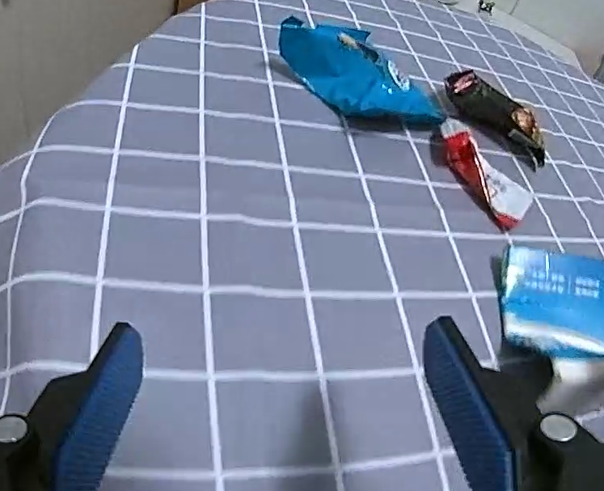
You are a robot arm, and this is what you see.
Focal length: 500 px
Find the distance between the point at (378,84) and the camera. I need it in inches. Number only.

10.1

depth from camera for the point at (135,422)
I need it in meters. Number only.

0.141

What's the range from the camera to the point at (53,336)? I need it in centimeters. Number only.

14.9

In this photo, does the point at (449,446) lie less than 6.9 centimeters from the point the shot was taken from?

no

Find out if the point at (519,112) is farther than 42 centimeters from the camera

no

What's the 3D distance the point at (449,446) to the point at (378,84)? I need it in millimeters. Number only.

184

